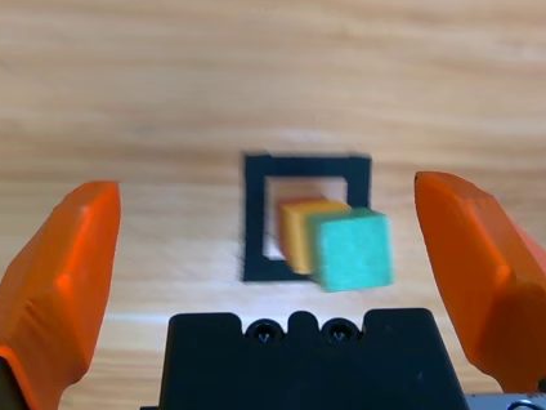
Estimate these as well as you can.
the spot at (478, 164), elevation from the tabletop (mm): 0
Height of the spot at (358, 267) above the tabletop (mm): 79
